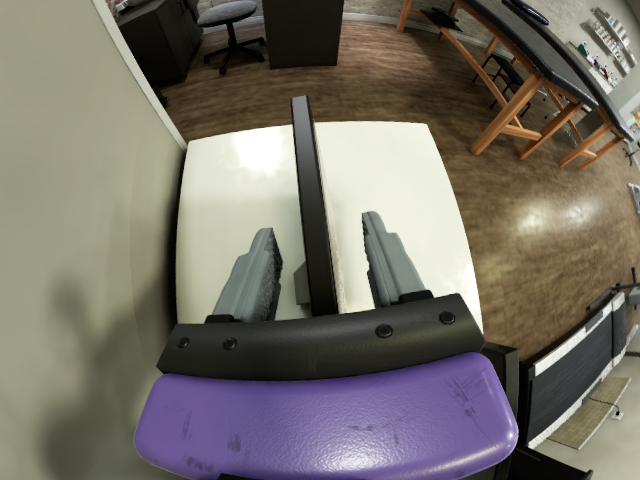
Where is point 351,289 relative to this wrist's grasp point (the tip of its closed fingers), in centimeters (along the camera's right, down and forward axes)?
(3.9, 6.3, 14.4)

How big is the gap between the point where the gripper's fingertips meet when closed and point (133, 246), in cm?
22.7

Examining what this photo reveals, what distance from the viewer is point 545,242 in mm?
1167

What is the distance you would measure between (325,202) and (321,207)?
0.019 metres

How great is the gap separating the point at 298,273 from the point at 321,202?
0.146 m

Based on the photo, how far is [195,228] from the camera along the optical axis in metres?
0.310

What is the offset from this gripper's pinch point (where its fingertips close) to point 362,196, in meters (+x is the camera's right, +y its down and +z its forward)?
(0.060, -0.060, 0.180)

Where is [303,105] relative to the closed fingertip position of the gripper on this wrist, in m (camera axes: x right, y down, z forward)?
(-0.012, -0.095, 0.000)

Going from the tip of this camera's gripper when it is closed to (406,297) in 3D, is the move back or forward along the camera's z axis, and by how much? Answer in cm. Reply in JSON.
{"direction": "back", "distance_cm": 7.7}

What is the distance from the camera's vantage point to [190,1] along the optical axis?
2.775ft

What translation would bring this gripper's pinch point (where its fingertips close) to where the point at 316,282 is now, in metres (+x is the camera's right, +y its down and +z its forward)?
(-0.002, 0.022, -0.032)

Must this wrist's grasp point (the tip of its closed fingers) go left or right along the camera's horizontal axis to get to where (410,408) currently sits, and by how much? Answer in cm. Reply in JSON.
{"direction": "right", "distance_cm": 1.8}

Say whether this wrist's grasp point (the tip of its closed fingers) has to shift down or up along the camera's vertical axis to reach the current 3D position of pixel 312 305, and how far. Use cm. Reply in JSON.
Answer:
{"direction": "down", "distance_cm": 3.4}

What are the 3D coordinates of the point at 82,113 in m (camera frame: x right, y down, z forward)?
(-0.222, -0.118, 0.125)

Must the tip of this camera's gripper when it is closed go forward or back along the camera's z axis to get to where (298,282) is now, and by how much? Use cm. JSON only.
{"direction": "forward", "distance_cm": 11.3}

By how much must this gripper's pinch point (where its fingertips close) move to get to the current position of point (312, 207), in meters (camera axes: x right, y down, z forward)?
(-0.004, -0.017, -0.021)

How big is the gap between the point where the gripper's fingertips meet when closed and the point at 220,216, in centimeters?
21.6

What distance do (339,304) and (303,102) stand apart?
0.455 feet

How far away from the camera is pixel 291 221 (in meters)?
0.319

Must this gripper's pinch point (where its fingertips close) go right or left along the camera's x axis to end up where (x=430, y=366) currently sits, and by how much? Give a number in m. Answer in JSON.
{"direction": "right", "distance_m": 0.025}
